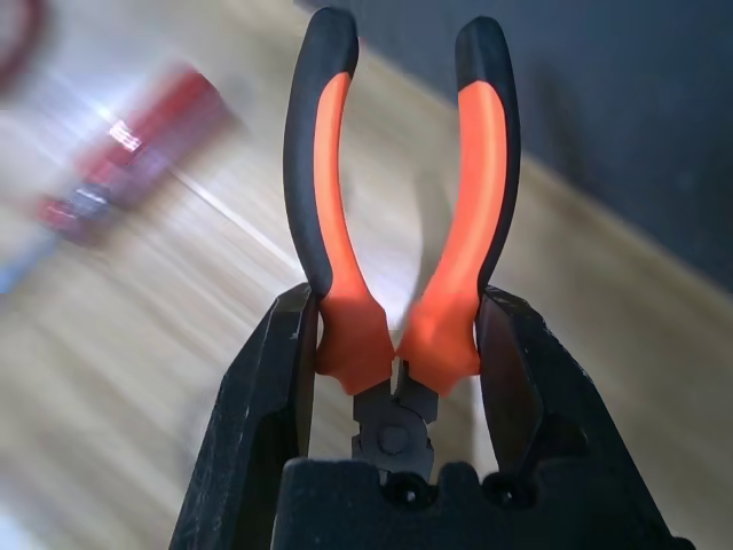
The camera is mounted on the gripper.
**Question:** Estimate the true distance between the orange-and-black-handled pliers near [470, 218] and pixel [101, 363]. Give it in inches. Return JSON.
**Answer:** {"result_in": 6}

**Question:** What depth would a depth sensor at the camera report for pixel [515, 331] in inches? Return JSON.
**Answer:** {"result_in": 4}

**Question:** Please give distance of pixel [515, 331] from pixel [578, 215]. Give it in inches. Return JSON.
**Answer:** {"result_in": 5}

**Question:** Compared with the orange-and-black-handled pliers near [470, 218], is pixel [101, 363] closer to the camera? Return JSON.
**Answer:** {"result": false}

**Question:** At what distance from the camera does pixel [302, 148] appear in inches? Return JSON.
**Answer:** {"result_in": 4}

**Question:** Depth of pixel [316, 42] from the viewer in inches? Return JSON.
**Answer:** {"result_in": 4}

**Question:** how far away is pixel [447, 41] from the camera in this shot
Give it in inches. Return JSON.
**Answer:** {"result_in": 7}

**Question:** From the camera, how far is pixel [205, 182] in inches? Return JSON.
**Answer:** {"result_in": 8}

